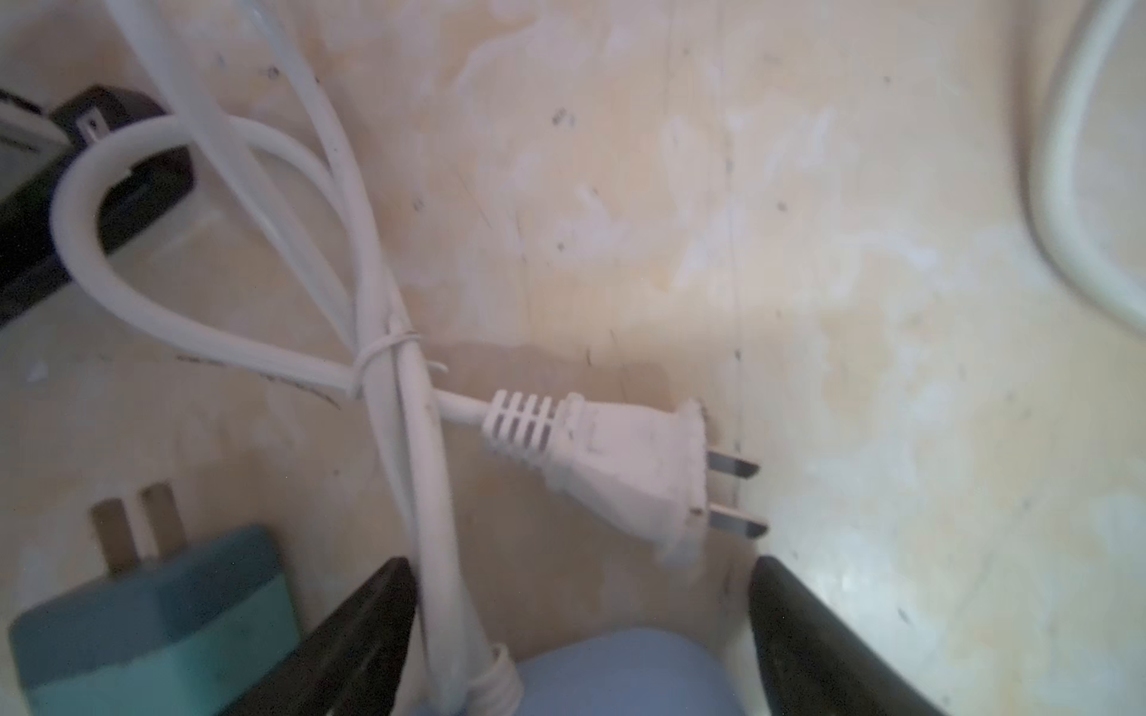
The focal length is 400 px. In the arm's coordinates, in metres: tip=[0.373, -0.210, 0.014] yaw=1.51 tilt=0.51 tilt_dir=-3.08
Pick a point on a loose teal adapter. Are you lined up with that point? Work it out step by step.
Loose teal adapter: at (155, 621)
Where the gripper would land: (580, 572)
Error right in the image ≈ -0.081 m
Error up in the image ≈ 0.002 m
Image right, in the arm's axes = (cos(yaw), sin(yaw)) = (cos(1.51), sin(1.51)) = (0.061, 0.998)
Image up, in the arm's axes = (-sin(yaw), cos(yaw)) = (-0.998, 0.061)
Move = error right × image right + error up × image up = -0.081 × (0.061, 0.998) + 0.002 × (-0.998, 0.061) = (-0.007, -0.081) m
New position = tip + move = (0.373, -0.210) + (-0.007, -0.081) = (0.366, -0.291) m
Length of the move = √((-0.007)² + (-0.081)²) = 0.081 m
Lined up (within 0.02 m)? 0.081 ≥ 0.02, so no
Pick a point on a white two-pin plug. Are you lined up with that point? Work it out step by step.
White two-pin plug: at (621, 469)
Where the gripper would land: (580, 572)
Error right in the image ≈ 0.010 m
Error up in the image ≈ 0.030 m
Image right, in the arm's axes = (cos(yaw), sin(yaw)) = (cos(1.51), sin(1.51)) = (0.061, 0.998)
Image up, in the arm's axes = (-sin(yaw), cos(yaw)) = (-0.998, 0.061)
Move = error right × image right + error up × image up = 0.010 × (0.061, 0.998) + 0.030 × (-0.998, 0.061) = (-0.029, 0.012) m
New position = tip + move = (0.373, -0.210) + (-0.029, 0.012) = (0.344, -0.198) m
Length of the move = √((-0.029)² + 0.012²) = 0.031 m
Lined up (within 0.02 m)? 0.031 ≥ 0.02, so no
